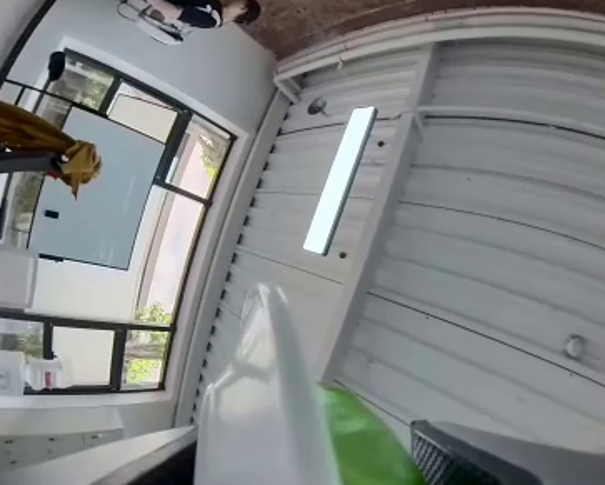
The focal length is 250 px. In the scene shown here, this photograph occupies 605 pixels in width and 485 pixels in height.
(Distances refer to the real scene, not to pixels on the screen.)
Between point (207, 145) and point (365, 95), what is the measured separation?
184.4 cm

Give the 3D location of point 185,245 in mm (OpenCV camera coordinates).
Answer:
(-1422, 0, 2969)

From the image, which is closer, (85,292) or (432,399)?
(432,399)

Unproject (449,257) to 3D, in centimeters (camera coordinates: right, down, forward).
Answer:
(93.0, 6.2, 147.9)

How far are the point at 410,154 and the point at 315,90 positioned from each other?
1.744m

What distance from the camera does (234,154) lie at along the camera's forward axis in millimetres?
3106

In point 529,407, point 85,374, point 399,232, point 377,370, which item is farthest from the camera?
point 85,374

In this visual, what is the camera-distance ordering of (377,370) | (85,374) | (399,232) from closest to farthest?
1. (377,370)
2. (399,232)
3. (85,374)

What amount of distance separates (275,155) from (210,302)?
6.258ft

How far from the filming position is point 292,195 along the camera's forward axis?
2612mm

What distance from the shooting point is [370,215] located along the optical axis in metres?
1.702

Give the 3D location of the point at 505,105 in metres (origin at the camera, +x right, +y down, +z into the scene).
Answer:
(1.443, -1.088, 1.515)

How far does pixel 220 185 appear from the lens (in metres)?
3.069

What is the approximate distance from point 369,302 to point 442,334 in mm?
554

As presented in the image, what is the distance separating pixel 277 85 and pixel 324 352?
9.930 feet

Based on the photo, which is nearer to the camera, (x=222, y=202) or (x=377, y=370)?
(x=377, y=370)

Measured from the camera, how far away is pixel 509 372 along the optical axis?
102.7 centimetres

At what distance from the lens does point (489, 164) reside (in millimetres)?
1486

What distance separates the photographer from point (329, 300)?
1935mm

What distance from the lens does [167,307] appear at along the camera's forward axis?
2.851 metres

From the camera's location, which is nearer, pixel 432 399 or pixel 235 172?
pixel 432 399

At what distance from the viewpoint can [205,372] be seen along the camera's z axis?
276.9 centimetres

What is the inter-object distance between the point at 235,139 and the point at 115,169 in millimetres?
1656
